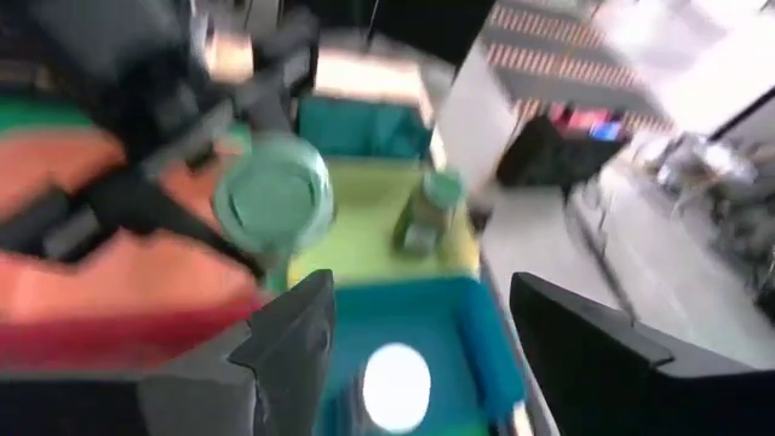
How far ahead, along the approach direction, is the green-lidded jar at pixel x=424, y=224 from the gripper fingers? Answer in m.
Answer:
0.256 meters
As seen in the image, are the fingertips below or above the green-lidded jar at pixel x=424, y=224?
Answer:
below
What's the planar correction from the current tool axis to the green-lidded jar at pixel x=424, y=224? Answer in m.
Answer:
0.018 meters right, then 0.080 meters down
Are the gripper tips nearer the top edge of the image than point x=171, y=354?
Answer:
yes
